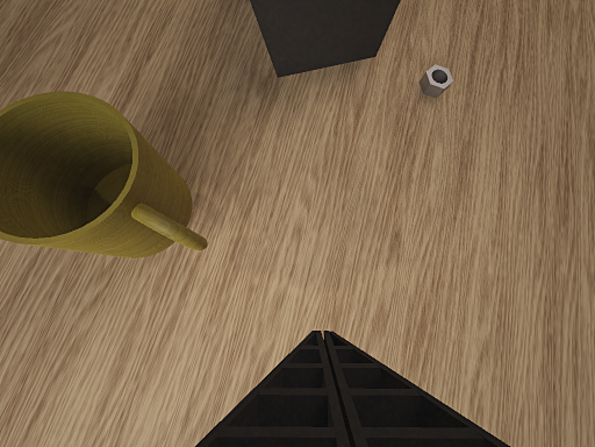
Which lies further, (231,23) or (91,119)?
(231,23)

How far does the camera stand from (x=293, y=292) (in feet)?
0.676

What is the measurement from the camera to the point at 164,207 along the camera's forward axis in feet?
0.547

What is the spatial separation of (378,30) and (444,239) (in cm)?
20.7

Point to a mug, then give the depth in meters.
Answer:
[83, 177], 0.193 meters

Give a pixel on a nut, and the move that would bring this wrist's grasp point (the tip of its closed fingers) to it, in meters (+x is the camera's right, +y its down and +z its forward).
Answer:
(438, 76), offset (0.138, -0.209, 0.152)

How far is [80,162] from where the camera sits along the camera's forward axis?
18.5 centimetres

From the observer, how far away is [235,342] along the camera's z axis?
0.194 metres

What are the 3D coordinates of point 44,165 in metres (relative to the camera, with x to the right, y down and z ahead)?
(-0.169, -0.038, 0.164)

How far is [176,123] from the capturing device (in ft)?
0.757

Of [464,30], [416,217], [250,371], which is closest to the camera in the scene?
[250,371]

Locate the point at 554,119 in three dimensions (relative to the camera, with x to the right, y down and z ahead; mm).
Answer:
(280, -113, 267)

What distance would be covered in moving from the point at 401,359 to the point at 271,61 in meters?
0.306

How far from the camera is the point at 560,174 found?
0.252 meters

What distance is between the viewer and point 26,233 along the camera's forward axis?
0.135 metres

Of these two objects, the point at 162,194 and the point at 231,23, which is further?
the point at 231,23

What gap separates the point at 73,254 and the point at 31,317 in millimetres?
52

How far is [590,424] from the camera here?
0.663 ft

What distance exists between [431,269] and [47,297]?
0.317m
